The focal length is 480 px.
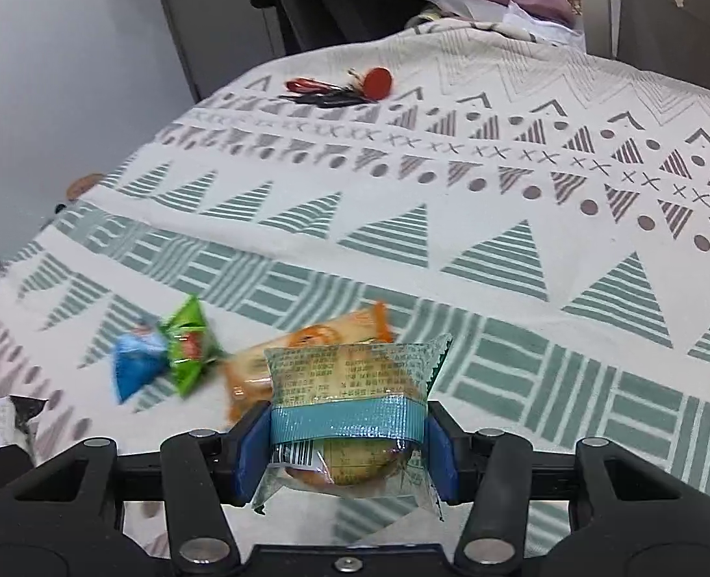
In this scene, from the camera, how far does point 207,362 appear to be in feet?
0.984

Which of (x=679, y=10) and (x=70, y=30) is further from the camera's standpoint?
(x=70, y=30)

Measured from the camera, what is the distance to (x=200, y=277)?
1.247 feet

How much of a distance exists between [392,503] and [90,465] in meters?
0.164

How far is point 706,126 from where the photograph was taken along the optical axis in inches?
15.29

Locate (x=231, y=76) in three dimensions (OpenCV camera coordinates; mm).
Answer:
(-417, -722, 1506)

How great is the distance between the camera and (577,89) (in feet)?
1.565

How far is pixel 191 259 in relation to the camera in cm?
40.0

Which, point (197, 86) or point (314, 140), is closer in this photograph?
point (314, 140)

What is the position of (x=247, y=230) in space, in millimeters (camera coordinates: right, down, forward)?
(-89, -48, 397)

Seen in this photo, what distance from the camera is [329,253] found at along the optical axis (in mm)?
356

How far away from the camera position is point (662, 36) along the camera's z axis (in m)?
0.740

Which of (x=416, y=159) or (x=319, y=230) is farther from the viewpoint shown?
(x=416, y=159)

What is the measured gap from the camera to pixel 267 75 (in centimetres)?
68.4

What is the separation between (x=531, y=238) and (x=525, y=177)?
79mm

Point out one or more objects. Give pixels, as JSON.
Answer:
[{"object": "clear-and-teal round pastry packet", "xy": [351, 386]}]

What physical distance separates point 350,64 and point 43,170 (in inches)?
45.15

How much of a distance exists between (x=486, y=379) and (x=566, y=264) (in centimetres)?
10.4
